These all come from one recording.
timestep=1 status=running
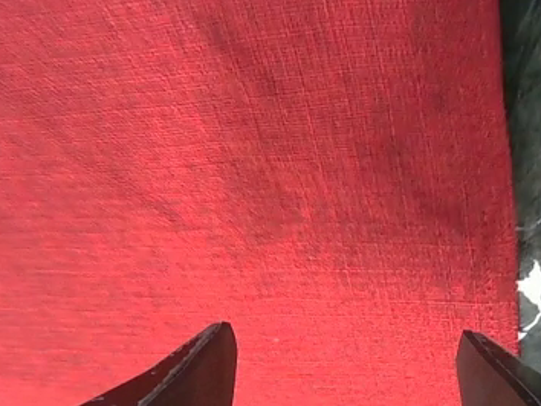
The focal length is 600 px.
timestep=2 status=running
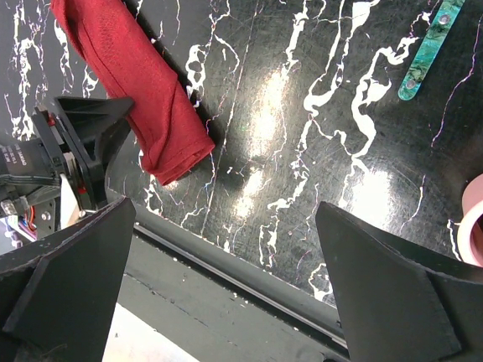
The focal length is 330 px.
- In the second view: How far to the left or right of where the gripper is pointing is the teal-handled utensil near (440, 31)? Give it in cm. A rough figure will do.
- Right: 15 cm.
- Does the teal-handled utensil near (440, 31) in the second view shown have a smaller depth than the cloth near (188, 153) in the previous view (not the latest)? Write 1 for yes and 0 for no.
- 0
